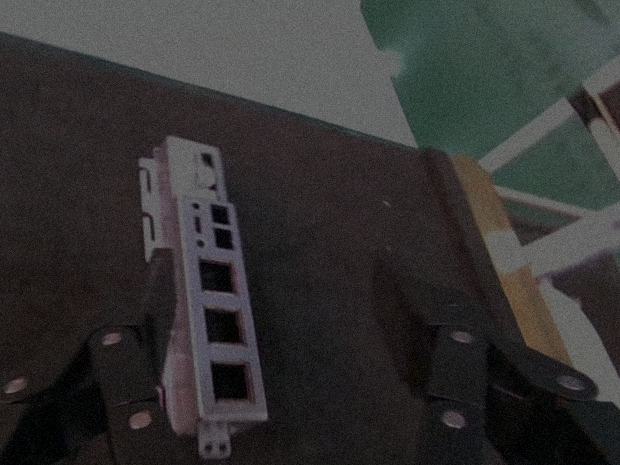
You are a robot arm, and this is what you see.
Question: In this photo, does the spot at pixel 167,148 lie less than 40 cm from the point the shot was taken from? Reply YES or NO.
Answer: YES

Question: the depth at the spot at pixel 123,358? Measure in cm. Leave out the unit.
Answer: 11.0

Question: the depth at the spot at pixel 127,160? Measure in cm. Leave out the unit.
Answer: 23.3

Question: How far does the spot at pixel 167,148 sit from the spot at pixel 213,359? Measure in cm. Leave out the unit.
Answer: 9.9

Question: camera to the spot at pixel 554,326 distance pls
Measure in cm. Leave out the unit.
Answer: 36.2

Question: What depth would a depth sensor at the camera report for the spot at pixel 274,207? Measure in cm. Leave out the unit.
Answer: 27.9

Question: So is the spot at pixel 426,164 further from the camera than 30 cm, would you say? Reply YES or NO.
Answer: YES

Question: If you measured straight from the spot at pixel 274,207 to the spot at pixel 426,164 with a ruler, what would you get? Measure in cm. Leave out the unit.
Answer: 15.5

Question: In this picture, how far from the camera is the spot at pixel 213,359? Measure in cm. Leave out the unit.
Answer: 18.5

